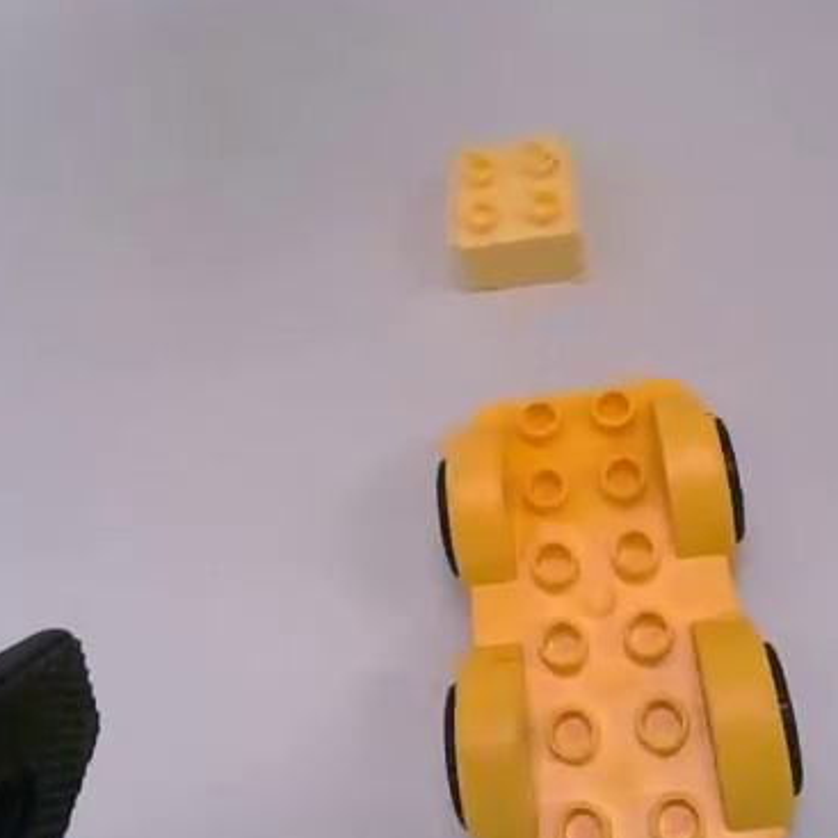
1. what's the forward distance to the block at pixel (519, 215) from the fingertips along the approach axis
approx. 151 mm
